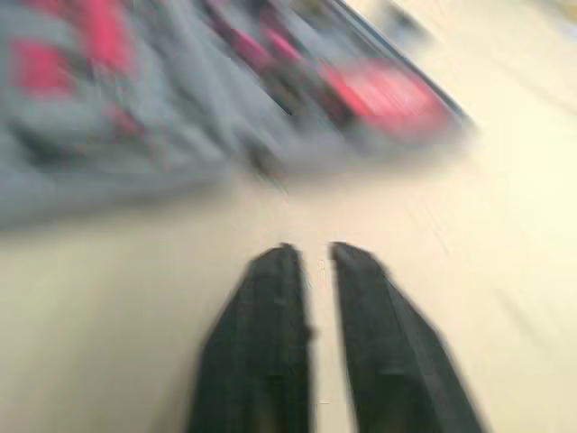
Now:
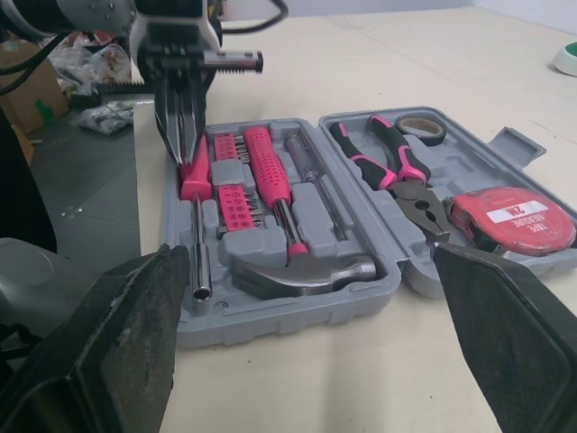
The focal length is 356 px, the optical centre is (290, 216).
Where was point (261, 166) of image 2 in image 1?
[84, 21]
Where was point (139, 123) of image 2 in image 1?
out of view
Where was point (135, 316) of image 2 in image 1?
on the gripper
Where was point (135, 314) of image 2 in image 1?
on the gripper
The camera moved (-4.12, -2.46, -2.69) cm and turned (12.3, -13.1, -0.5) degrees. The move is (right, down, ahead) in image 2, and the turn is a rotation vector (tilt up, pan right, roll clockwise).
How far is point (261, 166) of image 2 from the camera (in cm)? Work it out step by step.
Match in image 1: (84, 21)
Lens distortion: small
With the camera's turn undone = (84, 21) rotated by (-12.3, 13.1, 0.5) degrees = (194, 123)
Disparity in x = 194 − 261 = -67 px
Pixels from centre = 194 − 290 = -96 px
Depth = (focal length × move right − pixels from centre × move ahead) / disparity = (356 × (-4.12) − (-96) × (-2.69)) / (-67) = (-1466.72 − 258.24) / (-67) = -1724.96 / (-67) = 25.7 cm
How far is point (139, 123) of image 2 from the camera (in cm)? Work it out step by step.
Match in image 1: out of view, so can't triangulate
Depth by eye ≈ 32.7 cm
